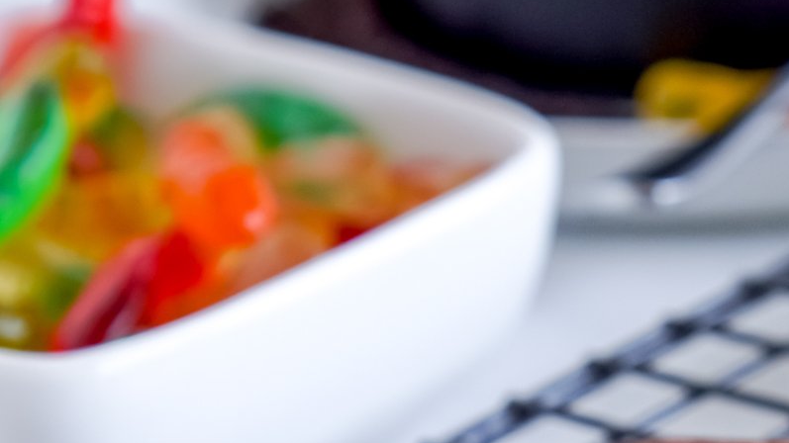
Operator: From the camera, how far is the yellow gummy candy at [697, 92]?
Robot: 0.494 meters
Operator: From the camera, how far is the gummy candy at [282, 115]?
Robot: 0.464 meters
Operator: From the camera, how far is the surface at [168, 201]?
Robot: 0.441 meters
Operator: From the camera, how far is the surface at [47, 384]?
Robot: 0.388 meters
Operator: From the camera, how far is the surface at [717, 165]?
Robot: 0.481 meters
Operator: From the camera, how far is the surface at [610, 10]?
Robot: 0.498 meters
